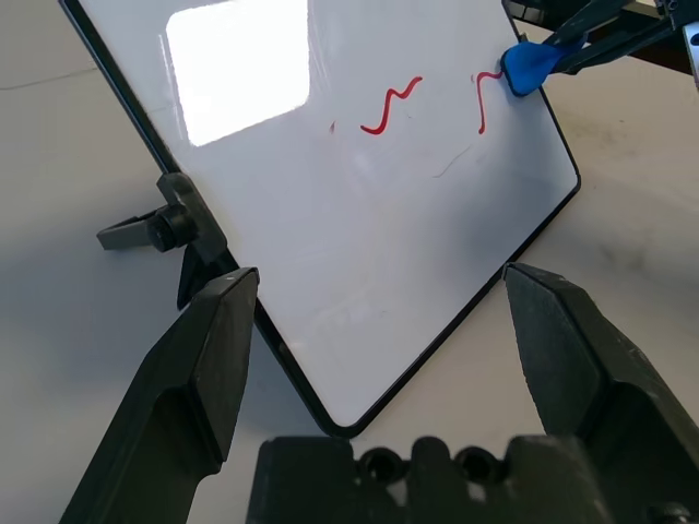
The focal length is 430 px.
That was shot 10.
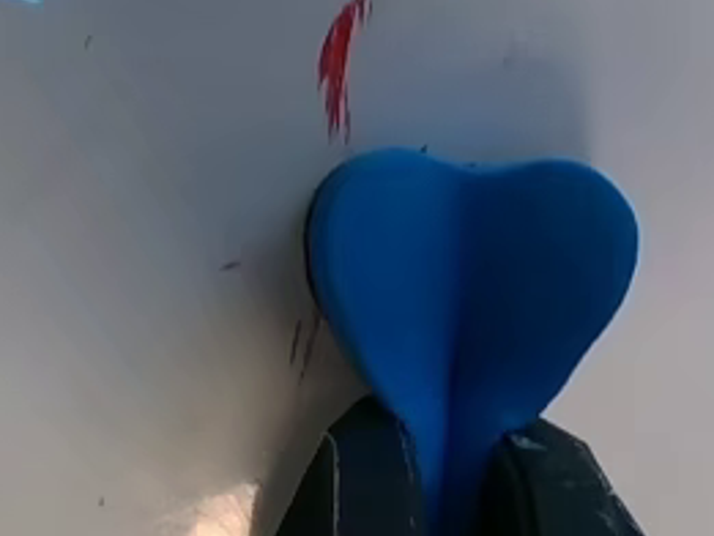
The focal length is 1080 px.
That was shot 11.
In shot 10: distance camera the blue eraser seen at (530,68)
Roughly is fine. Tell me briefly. That's 18 cm.
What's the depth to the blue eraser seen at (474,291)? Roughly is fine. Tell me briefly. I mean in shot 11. The camera is 11 cm from the blue eraser seen at (474,291).
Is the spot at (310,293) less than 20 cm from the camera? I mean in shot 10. yes
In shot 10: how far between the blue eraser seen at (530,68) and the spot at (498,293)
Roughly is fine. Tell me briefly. Somewhere around 10 cm.
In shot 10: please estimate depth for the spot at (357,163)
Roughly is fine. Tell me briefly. 13 cm.
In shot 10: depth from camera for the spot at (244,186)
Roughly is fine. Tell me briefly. About 11 cm from the camera.
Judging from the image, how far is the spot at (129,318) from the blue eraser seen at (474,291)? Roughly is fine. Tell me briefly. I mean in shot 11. About 4 cm, straight-line.
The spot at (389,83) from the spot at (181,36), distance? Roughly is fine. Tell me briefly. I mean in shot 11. I get 2 cm.
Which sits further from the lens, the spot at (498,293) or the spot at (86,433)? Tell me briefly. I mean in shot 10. The spot at (498,293).
